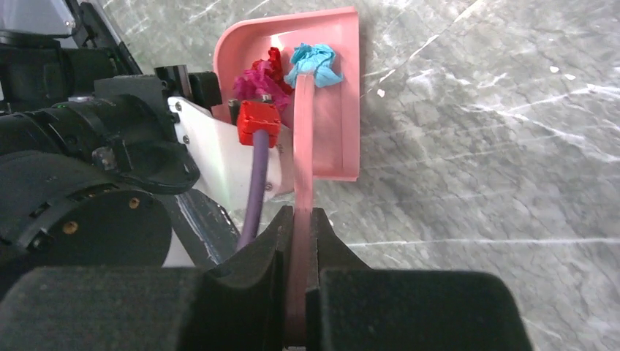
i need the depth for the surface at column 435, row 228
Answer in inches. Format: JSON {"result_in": 11.1}
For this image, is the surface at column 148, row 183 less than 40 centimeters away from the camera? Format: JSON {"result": true}
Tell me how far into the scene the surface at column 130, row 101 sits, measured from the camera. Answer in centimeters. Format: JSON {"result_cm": 19.1}
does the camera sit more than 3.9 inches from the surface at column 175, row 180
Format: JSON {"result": true}
